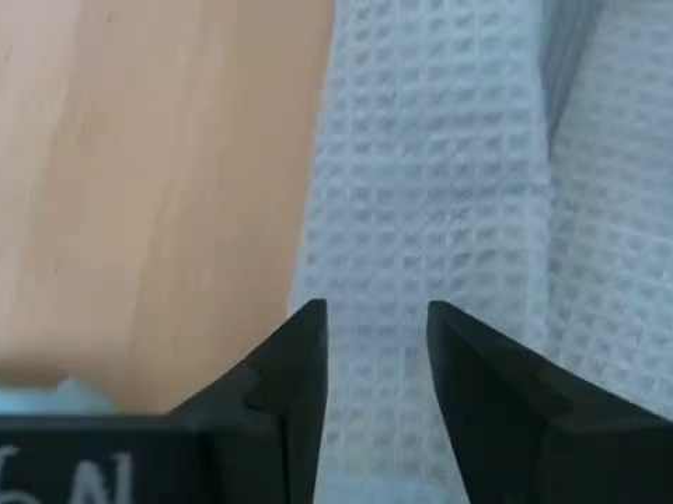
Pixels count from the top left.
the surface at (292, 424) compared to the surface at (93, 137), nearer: the surface at (292, 424)
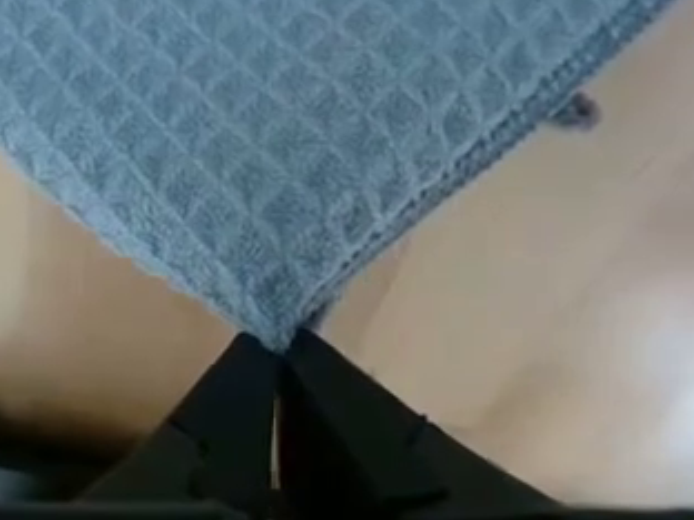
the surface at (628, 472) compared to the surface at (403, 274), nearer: the surface at (403, 274)
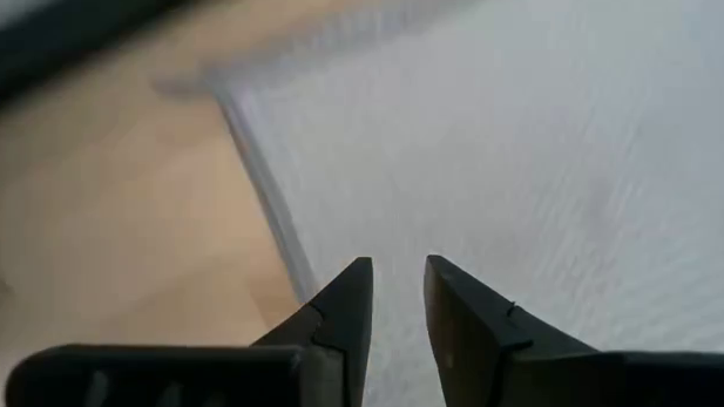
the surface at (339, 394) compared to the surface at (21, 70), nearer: the surface at (339, 394)
